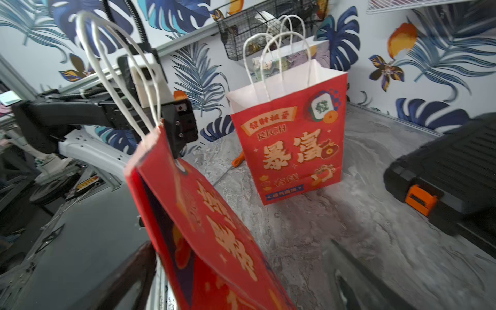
Determine how far the end effector tips are from the red paper bag @ <290, 129>. Report lengths in cm. Roughly is fine. Just the number. Answer: 29
